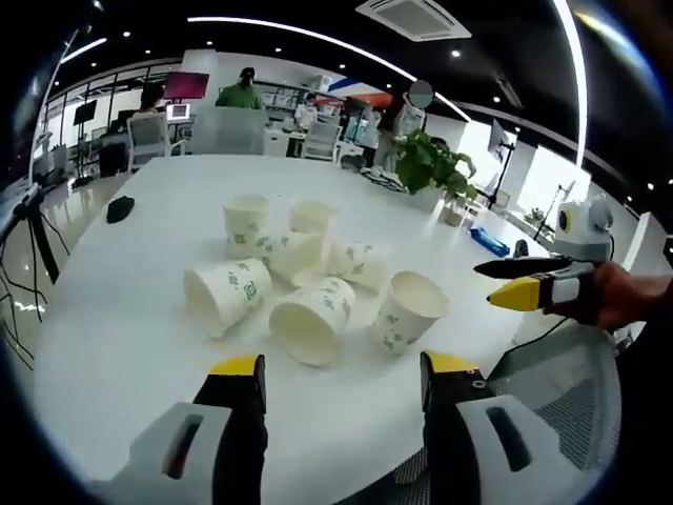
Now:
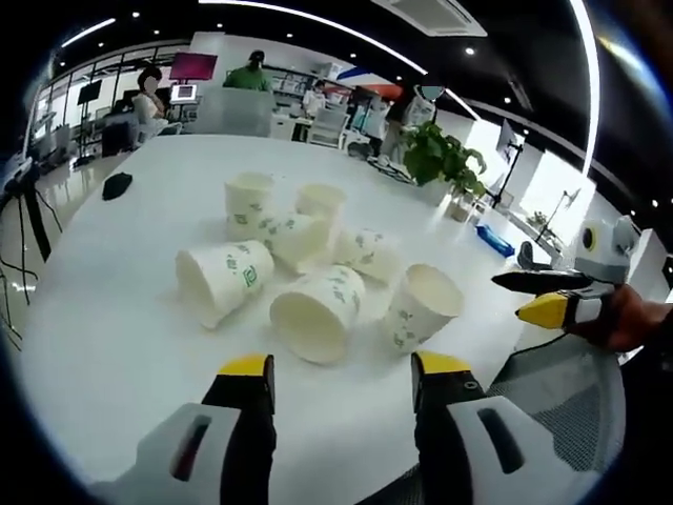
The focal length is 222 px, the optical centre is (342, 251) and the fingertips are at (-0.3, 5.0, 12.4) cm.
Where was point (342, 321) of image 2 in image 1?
[332, 326]
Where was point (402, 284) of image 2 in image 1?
[388, 291]
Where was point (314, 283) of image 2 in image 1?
[308, 294]
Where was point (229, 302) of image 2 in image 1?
[233, 315]
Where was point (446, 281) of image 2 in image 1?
[429, 285]
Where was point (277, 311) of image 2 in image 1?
[275, 321]
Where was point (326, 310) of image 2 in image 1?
[318, 318]
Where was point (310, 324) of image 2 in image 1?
[306, 331]
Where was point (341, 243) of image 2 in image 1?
[333, 256]
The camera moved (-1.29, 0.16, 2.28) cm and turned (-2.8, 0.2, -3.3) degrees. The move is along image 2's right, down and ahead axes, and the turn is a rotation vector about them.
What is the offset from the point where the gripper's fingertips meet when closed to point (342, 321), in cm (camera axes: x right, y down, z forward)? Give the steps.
Match in image 1: (332, 326)
Lens distortion: small
Without the rotation = (332, 326) rotated by (2.8, -0.2, 3.3) degrees = (327, 313)
Parallax in x = 327 − 342 = -15 px
Pixels from centre = 327 − 342 = -15 px
Depth = (focal length × move right − pixels from centre × move ahead) / parallax = (222 × (-1.29) − (-15) × 2.28) / (-15) = (-286.38 − (-34.2)) / (-15) = -252.18 / (-15) = 16.8 cm
Right of the camera ≈ 0.0 cm
Down from the camera ≈ 5.5 cm
From the fingertips = (right, down, depth) − fingertips = (0.0, 5.5, 16.8) − (-0.3, 5.0, 12.4) = (0.3, 0.5, 4.4) cm
Would closing now pinch that exact spot? no
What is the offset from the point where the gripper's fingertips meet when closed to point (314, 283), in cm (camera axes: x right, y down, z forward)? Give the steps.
Match in image 1: (308, 294)
Lens distortion: too large to triangulate
Depth by eye ≈ 18.1 cm
Right of the camera = (x − centre x) × depth / focal length = (314 − 342) × 18.1 / 222 = -2.3 cm
Down from the camera = (y − centre y) × depth / focal length = (283 − 251) × 18.1 / 222 = 2.6 cm
From the fingertips = (right, down, depth) − fingertips = (-2.3, 2.6, 18.1) − (-0.3, 5.0, 12.4) = (-2.0, -2.4, 5.7) cm
Would closing now pinch that exact spot? no
